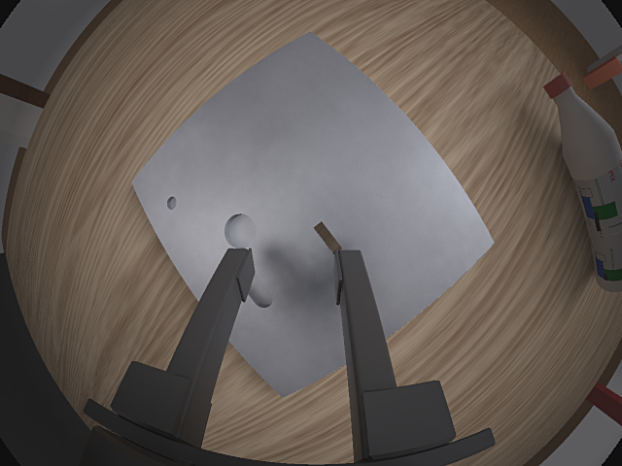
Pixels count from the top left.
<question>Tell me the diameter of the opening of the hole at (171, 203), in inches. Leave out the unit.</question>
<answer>0.4</answer>
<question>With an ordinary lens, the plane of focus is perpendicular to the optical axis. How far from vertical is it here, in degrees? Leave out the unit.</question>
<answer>85</answer>
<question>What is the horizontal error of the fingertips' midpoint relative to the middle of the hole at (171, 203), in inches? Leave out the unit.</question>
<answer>3.9</answer>
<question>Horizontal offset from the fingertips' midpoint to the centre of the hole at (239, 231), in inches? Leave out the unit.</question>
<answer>1.6</answer>
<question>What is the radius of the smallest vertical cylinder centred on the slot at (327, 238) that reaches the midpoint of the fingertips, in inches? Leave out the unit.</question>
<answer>0.8</answer>
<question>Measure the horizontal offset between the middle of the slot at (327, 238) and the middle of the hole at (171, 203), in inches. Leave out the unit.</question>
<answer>4.4</answer>
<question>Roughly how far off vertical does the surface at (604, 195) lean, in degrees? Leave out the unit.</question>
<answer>19</answer>
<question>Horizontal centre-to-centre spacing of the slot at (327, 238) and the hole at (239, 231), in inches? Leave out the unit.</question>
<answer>2.1</answer>
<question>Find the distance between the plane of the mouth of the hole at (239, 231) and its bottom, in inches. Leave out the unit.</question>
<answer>0.3</answer>
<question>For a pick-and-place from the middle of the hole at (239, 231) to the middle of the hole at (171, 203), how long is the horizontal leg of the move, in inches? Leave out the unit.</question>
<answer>2.3</answer>
